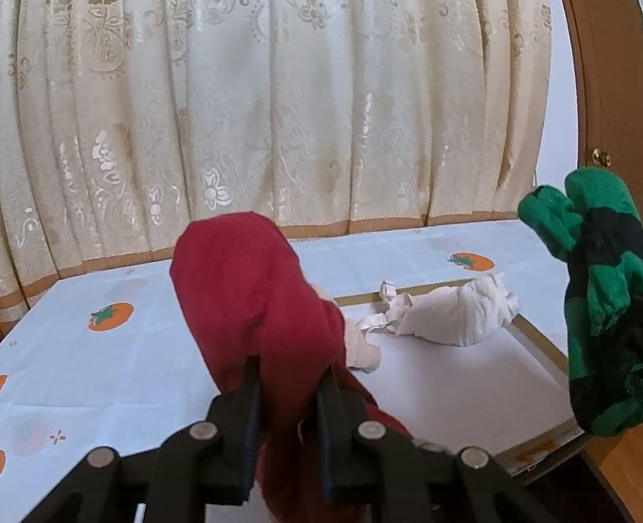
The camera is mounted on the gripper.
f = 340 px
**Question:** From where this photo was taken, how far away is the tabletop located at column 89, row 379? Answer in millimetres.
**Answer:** 305

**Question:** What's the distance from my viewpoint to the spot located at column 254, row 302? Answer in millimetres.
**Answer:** 111

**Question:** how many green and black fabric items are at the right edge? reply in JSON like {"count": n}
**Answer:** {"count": 1}

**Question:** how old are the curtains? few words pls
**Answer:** Can't tell from a photo.

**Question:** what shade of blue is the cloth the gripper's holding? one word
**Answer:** Red

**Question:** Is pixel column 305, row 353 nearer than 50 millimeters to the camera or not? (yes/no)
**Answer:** no

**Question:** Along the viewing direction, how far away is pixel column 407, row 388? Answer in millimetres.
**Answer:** 297

